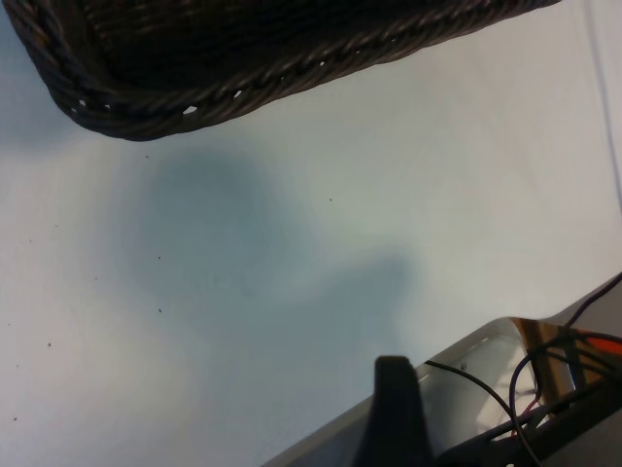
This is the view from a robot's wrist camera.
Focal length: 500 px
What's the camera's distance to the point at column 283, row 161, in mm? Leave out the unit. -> 319
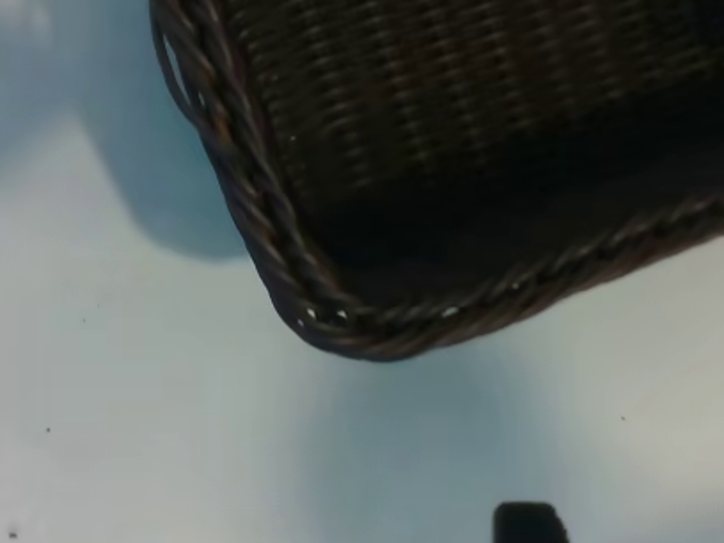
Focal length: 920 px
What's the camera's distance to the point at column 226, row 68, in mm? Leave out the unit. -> 255
